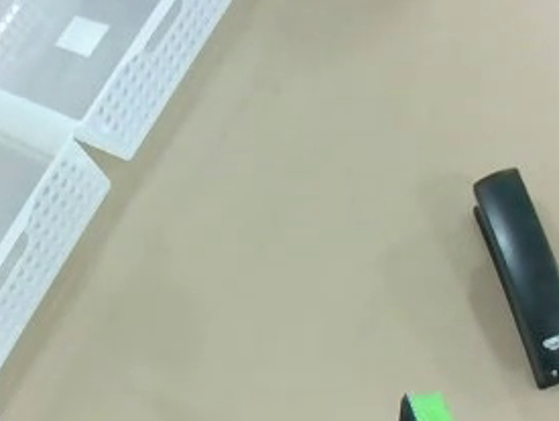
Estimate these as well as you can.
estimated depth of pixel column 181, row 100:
574 mm
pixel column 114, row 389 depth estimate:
485 mm
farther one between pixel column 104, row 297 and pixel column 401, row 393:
pixel column 104, row 297
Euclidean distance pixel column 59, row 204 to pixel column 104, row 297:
75 mm
